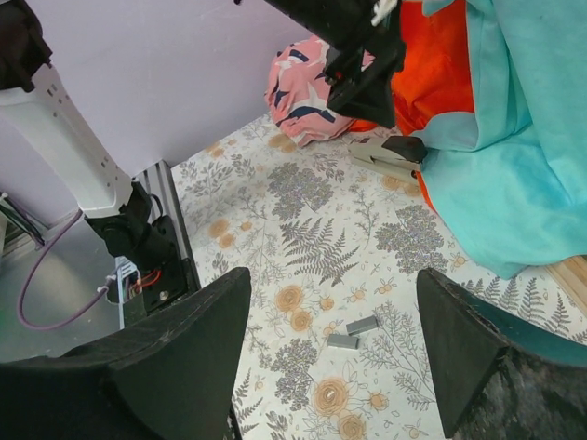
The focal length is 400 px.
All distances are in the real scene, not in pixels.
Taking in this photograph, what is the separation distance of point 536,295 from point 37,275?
858 mm

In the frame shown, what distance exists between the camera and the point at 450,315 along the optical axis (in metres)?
0.100

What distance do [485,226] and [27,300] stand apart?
31.32 inches

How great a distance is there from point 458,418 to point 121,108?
87.5 centimetres

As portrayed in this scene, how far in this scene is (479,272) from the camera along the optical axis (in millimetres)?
456

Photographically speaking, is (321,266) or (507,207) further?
(321,266)

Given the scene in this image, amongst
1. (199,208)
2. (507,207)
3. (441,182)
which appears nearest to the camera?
(507,207)

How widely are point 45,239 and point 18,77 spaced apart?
57.3 centimetres

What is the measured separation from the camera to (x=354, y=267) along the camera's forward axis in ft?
1.751

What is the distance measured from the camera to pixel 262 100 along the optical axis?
921 mm

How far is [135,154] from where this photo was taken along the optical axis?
90.6 cm

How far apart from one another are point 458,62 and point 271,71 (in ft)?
1.281

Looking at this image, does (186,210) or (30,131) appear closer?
(30,131)

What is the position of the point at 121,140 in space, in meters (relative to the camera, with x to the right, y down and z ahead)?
(-0.354, -0.164, 0.876)

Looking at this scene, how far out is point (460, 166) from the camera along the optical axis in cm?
50.5

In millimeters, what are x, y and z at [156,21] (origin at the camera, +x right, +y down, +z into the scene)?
(-246, -361, 762)

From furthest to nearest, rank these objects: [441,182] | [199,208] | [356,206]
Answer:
1. [199,208]
2. [356,206]
3. [441,182]

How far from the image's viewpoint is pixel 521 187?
0.431 metres

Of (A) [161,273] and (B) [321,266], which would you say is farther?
(A) [161,273]

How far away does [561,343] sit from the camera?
0.235 ft

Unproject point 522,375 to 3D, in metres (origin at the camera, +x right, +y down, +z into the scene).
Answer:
(0.037, 0.025, 0.061)

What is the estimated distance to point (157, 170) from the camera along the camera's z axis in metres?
0.898

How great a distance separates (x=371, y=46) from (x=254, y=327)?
0.369 meters
